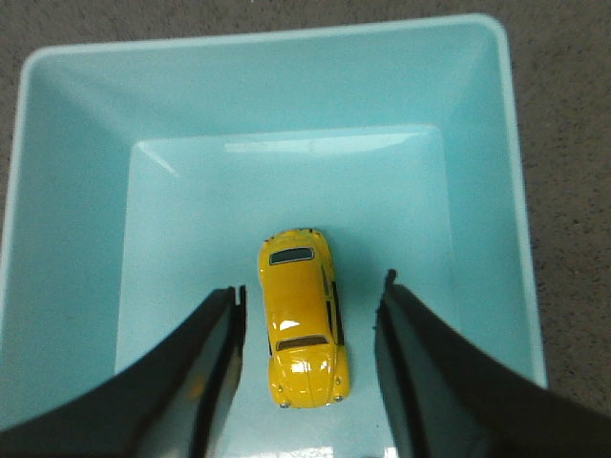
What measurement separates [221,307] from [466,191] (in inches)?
8.16

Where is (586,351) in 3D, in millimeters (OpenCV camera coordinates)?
(167, 86, 282)

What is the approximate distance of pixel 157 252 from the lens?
31.9cm

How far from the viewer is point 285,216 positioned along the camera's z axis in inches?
12.50

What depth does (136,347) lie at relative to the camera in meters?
0.305

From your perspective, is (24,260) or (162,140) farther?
(162,140)

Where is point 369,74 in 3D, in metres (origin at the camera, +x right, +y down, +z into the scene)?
(0.035, -0.073, 0.257)

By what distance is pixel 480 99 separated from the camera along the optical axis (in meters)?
0.247

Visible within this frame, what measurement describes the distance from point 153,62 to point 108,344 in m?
0.172

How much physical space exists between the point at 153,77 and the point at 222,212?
103 millimetres

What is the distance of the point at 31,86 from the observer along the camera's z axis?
0.788ft

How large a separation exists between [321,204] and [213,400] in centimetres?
22.6

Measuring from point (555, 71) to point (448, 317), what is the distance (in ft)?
0.609

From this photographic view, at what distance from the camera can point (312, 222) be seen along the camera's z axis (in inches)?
12.39

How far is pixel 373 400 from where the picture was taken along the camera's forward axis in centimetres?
28.6

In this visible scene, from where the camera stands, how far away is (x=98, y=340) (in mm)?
281

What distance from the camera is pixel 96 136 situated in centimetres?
28.7

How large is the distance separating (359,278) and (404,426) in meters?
0.208

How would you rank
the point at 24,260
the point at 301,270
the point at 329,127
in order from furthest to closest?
the point at 329,127
the point at 301,270
the point at 24,260

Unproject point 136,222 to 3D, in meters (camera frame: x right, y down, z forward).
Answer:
(-0.117, 0.010, 0.324)

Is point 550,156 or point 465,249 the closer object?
point 465,249

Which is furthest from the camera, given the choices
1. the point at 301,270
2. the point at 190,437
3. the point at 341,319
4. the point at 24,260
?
the point at 341,319

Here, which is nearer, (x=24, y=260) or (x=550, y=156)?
(x=24, y=260)
